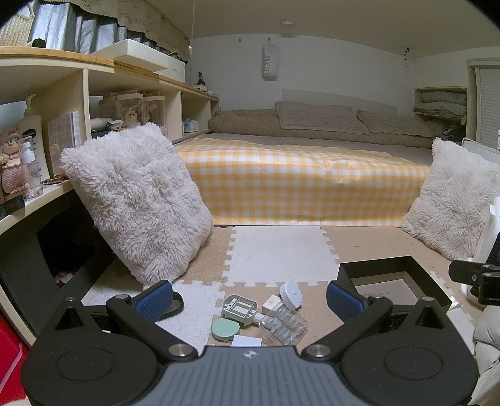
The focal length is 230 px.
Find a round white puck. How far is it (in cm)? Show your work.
Location: (291, 291)
Edge pixels: (285, 282), (297, 309)
Span in the image = sqrt((297 - 285)**2 + (309 - 282)**2) = 30 px
True span ~ 5.7 cm
Depth = focal length * true span / span in the image = 230 * 5.7 / 30 = 43.7 cm
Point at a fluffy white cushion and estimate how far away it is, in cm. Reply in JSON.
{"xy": [137, 203], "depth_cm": 43.4}
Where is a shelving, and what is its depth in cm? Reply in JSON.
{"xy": [84, 93], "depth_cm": 35.7}
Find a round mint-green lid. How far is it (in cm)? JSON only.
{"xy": [225, 329], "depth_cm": 38.2}
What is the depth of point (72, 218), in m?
0.51
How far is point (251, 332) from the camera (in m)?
0.39
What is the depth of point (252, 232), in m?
0.73
